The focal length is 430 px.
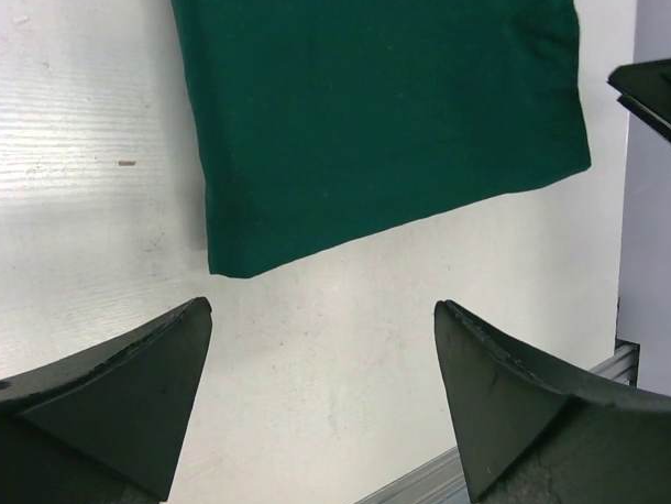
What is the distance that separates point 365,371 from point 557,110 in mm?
326

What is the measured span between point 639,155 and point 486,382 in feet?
2.56

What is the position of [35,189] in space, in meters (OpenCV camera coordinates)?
(-0.180, -0.037, 0.258)

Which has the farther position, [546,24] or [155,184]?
[546,24]

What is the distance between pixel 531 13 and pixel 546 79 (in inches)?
2.47

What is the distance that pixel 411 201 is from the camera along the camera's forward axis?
0.34 metres

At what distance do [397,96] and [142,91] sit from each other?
0.19 m

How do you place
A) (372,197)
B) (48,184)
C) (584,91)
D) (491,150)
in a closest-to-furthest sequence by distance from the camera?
(48,184)
(372,197)
(491,150)
(584,91)

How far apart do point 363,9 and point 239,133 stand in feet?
0.50

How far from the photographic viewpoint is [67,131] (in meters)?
0.26

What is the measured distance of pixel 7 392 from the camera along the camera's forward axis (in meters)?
0.07

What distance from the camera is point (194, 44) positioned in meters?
0.24

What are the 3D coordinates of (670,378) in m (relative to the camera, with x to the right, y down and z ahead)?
(0.574, 0.216, 0.725)

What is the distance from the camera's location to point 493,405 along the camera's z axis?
9.4cm

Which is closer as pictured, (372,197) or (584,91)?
(372,197)

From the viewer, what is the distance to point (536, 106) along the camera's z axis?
426 millimetres

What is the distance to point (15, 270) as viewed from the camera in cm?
25.6

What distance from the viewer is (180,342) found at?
12.1 cm

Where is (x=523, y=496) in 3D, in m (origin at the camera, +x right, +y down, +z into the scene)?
(0.035, 0.046, 0.079)

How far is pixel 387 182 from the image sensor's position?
334 mm

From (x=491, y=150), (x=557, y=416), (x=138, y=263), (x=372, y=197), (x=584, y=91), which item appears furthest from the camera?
(x=584, y=91)

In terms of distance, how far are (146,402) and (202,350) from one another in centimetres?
4.2

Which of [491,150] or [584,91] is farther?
[584,91]
